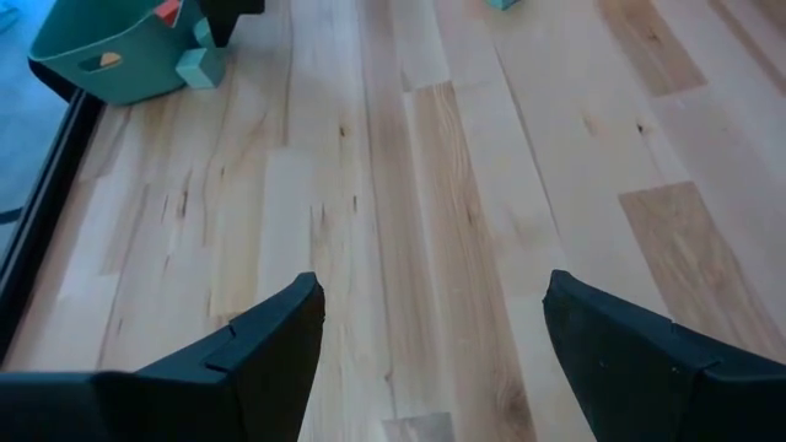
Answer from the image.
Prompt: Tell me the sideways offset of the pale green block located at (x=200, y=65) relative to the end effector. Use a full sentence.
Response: With respect to the gripper tips, the lateral displacement of the pale green block located at (x=200, y=65) is 0.215 metres to the left.

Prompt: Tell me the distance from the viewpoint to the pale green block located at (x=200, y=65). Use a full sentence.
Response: From where the picture was taken, the pale green block located at (x=200, y=65) is about 0.411 metres away.

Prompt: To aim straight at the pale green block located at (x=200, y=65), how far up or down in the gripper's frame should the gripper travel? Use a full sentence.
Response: Relative to where the jaws point in the wrist view, the pale green block located at (x=200, y=65) is 0.071 metres up.

